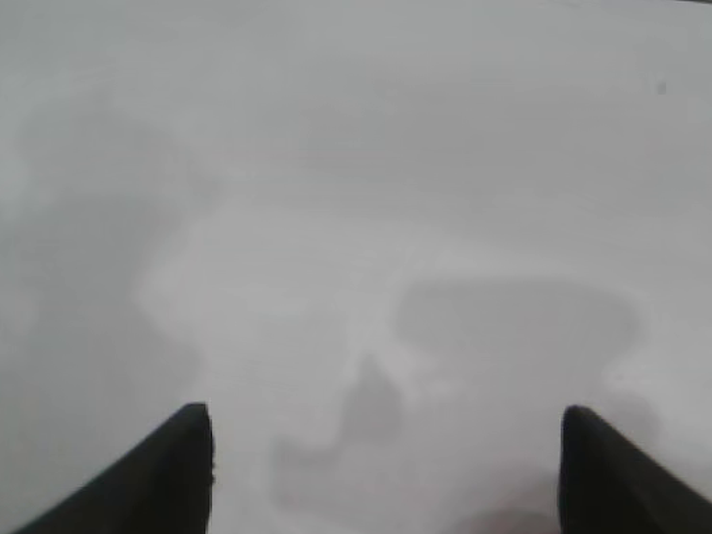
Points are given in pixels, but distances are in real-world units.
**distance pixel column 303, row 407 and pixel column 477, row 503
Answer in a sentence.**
The distance separating pixel column 303, row 407 and pixel column 477, row 503 is roughly 8.4 centimeters.

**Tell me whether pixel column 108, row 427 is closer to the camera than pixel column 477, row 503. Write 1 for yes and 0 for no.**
0

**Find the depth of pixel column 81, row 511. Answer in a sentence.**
The range from the camera to pixel column 81, row 511 is 8.6 centimeters.

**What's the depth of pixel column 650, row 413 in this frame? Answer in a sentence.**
Pixel column 650, row 413 has a depth from the camera of 27.1 centimeters.

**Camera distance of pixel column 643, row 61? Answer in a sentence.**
The distance between the camera and pixel column 643, row 61 comes out to 30.6 centimeters.

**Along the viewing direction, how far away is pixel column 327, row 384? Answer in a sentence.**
Along the camera's viewing axis, pixel column 327, row 384 is 30.5 centimeters out.

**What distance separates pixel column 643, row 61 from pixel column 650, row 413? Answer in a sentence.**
A straight line from pixel column 643, row 61 to pixel column 650, row 413 would be 15.4 centimeters long.

